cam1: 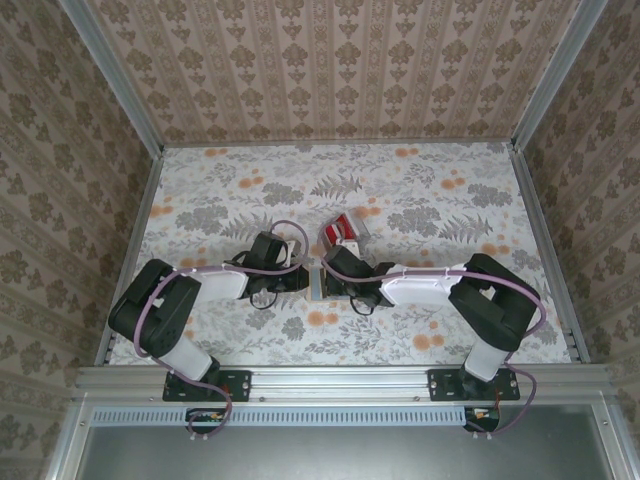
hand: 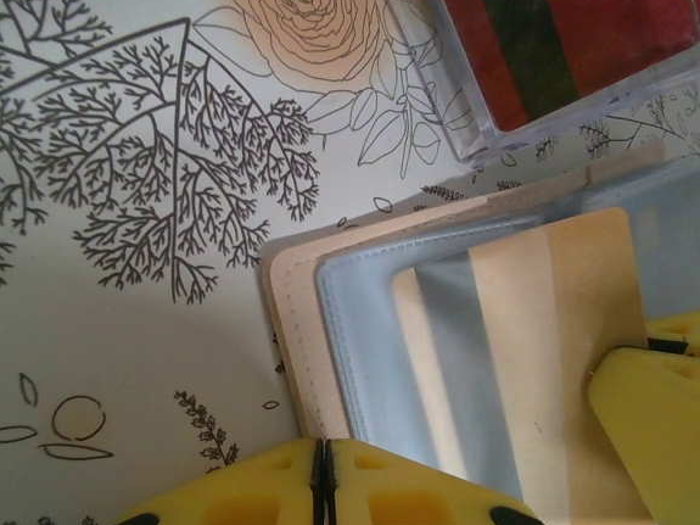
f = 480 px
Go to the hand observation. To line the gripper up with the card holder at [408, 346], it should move 2 centimeters to the right and 1 centimeter up.
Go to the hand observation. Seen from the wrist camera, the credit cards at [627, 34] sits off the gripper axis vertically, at 8 centimeters up.
